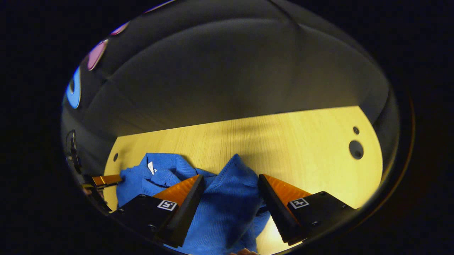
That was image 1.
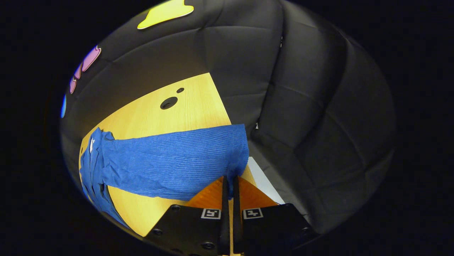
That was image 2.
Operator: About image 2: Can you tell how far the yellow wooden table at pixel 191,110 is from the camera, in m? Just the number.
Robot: 0.254
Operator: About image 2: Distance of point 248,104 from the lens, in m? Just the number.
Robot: 0.557
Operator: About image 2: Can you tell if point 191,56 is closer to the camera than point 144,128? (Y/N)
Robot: N
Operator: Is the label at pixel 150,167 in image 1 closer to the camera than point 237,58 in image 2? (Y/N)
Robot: Y
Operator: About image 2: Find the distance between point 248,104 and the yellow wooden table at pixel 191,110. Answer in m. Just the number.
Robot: 0.370
